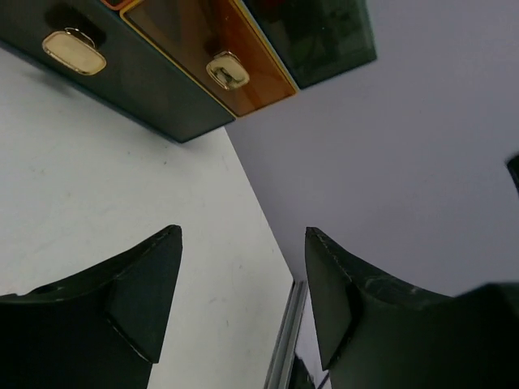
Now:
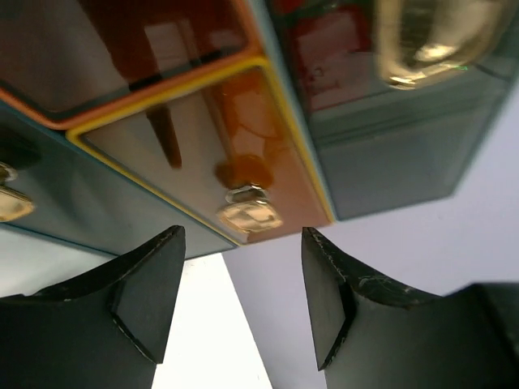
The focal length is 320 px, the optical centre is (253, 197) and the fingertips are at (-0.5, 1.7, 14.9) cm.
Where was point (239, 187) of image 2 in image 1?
[218, 53]
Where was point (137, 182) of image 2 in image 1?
[157, 49]
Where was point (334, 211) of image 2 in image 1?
[294, 80]
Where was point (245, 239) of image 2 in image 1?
[238, 109]
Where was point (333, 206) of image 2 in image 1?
[291, 74]
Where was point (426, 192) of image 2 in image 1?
[358, 56]
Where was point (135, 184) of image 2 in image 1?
[157, 52]
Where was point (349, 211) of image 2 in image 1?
[306, 80]
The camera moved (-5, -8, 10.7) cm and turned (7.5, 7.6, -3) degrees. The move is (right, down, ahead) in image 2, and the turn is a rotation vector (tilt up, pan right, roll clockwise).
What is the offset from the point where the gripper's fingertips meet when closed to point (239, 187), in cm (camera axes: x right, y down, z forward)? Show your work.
Same point in image 1: (218, 53)
Lens distortion: small
Without the rotation = (218, 53) rotated by (-7.5, -7.6, 3) degrees = (183, 96)
Shift in y = 96 - 187 = -91 px
Pixels from centre = 96 - 197 = -101 px
Depth = (focal length * move down - pixels from centre * move ahead) / shift = (320 * (-8) - (-101) * 10.7) / (-91) = (-2560 - (-1080.7)) / (-91) = -1479.3 / (-91) = 16.3 cm
Right of the camera = (x - centre x) * depth / focal length = (239 - 253) * 16.3 / 320 = -0.7 cm
Down from the camera = (y - centre y) * depth / focal length = (187 - 197) * 16.3 / 320 = -0.5 cm
From the fingertips = (right, down, depth) - fingertips = (-0.7, -0.5, 16.3) - (-0.5, 1.7, 14.9) = (-0.2, -2.2, 1.4) cm
Between the fingers? no
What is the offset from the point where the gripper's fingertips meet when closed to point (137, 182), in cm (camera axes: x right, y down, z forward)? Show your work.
Same point in image 1: (157, 49)
Lens distortion: small
Without the rotation = (157, 49) rotated by (-7.5, -7.6, 3) degrees = (122, 86)
Shift in y = 86 - 182 = -96 px
Pixels from centre = 86 - 197 = -111 px
Depth = (focal length * move down - pixels from centre * move ahead) / shift = (320 * (-8) - (-111) * 10.7) / (-96) = (-2560 - (-1187.7)) / (-96) = -1372.3 / (-96) = 14.3 cm
Right of the camera = (x - centre x) * depth / focal length = (137 - 253) * 14.3 / 320 = -5.2 cm
Down from the camera = (y - centre y) * depth / focal length = (182 - 197) * 14.3 / 320 = -0.7 cm
From the fingertips = (right, down, depth) - fingertips = (-5.2, -0.7, 14.3) - (-0.5, 1.7, 14.9) = (-4.7, -2.4, -0.6) cm
Between the fingers? no
